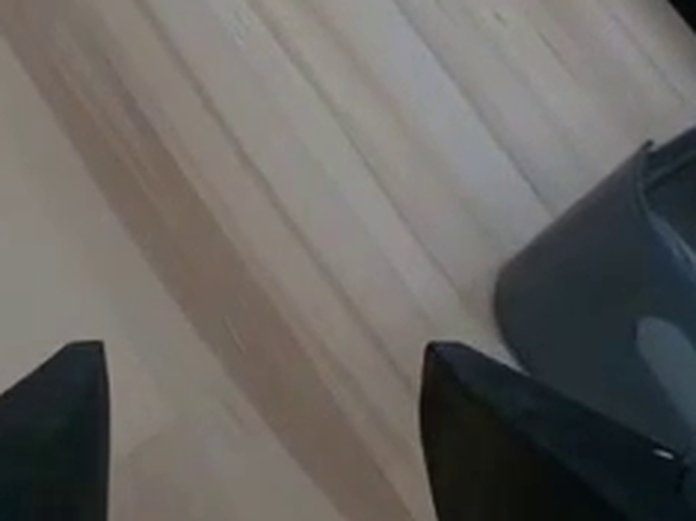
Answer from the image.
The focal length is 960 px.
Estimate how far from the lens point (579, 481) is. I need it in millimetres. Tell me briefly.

In this image, the depth of point (579, 481) is roughly 78 millimetres.

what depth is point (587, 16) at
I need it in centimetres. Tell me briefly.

Measured from the camera, point (587, 16) is 41.3 centimetres away.

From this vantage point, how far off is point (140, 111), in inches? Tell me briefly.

In this image, the depth of point (140, 111) is roughly 11.9 inches.

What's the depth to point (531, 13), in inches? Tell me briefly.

The distance between the lens and point (531, 13) is 15.7 inches.

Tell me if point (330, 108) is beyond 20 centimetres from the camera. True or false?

true

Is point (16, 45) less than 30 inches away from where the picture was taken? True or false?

true

